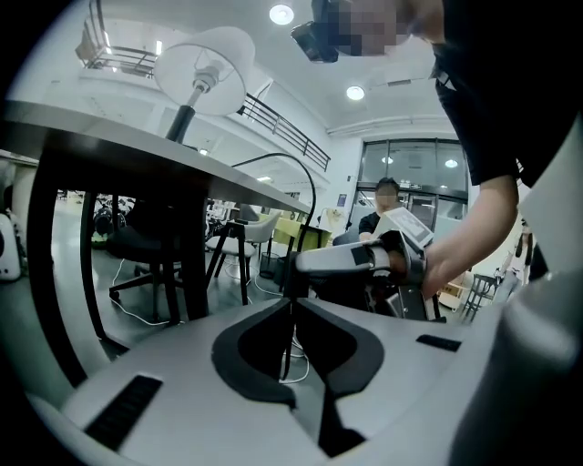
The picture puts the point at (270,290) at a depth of 1.28 meters.
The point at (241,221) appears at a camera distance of 1.27 meters.
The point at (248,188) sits 0.16 meters from the camera.
